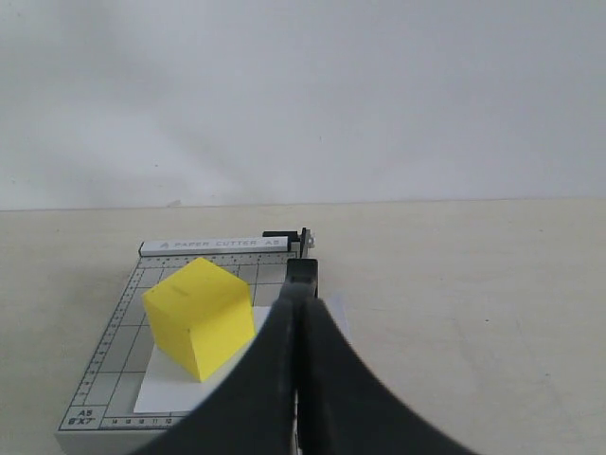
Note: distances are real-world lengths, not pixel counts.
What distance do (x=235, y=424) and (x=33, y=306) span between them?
53.0cm

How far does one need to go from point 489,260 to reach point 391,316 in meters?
0.14

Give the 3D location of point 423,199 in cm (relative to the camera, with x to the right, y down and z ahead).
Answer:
(17.2, -0.2, 64.1)

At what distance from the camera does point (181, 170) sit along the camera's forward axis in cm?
63.8

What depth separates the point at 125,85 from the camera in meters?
0.58

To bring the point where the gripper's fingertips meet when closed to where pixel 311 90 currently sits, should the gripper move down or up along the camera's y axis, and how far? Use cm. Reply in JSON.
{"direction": "up", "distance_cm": 16.8}

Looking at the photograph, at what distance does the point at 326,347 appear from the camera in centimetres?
9.2

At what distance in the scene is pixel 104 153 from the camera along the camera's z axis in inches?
24.80

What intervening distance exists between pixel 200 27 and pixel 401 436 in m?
0.53

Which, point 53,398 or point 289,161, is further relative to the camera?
point 289,161

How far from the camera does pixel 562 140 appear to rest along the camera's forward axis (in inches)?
22.89

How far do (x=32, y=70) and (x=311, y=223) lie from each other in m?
0.39

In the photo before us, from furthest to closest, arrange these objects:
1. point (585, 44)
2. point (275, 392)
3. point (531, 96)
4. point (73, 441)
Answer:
1. point (531, 96)
2. point (585, 44)
3. point (73, 441)
4. point (275, 392)

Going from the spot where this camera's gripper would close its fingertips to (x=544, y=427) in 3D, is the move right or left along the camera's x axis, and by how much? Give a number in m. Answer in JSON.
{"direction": "right", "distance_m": 0.191}

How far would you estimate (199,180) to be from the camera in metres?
0.65

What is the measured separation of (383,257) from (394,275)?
33mm

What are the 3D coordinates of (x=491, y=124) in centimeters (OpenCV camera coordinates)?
(23.6, -9.3, 57.5)

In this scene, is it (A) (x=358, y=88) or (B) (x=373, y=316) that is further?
(A) (x=358, y=88)

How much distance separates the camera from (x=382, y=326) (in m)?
0.46

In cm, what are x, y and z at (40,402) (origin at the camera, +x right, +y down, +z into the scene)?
(-22.3, 17.3, 40.8)

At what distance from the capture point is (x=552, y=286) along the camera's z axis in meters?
0.49

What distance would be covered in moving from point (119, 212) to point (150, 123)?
144mm

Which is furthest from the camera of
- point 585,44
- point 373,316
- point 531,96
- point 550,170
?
point 550,170

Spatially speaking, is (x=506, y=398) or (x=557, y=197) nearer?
(x=506, y=398)

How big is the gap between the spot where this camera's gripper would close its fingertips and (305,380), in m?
0.03

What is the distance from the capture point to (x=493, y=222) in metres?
0.59

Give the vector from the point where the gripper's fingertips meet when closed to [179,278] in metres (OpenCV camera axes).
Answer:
(-0.099, 0.030, 0.269)
